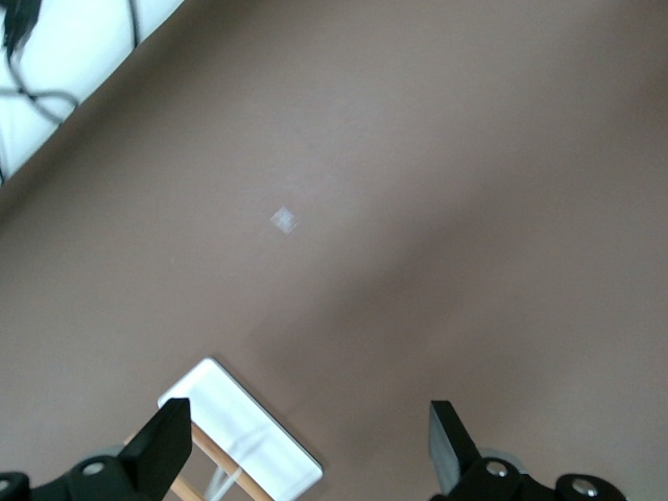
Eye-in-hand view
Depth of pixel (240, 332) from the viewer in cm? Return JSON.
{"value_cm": 56.4}
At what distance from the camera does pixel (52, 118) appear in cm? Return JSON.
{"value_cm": 46.0}
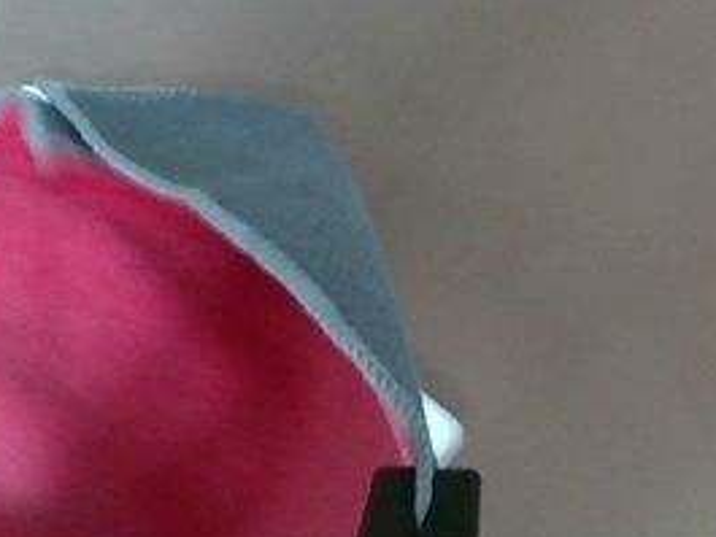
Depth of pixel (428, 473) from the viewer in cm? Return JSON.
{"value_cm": 16.1}
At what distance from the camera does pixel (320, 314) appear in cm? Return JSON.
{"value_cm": 21.0}
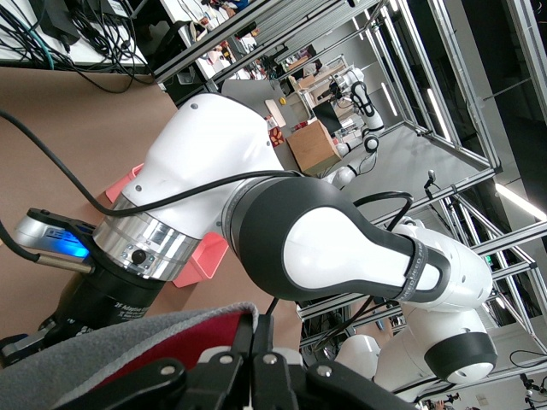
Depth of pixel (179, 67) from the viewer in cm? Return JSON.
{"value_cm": 126.7}
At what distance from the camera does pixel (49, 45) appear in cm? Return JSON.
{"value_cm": 84.3}
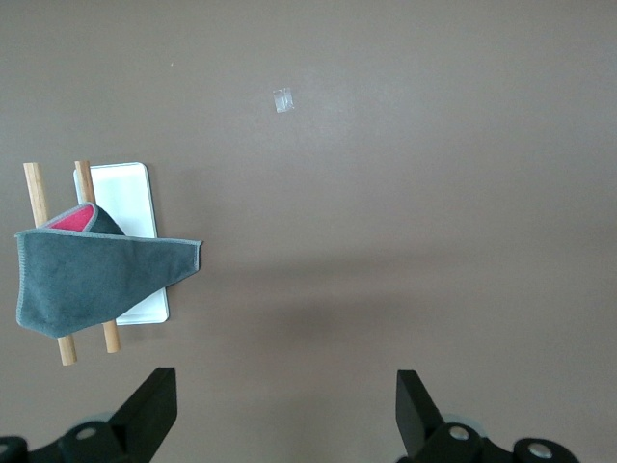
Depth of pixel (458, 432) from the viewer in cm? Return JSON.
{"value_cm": 10.4}
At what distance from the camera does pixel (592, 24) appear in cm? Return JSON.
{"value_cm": 49.0}
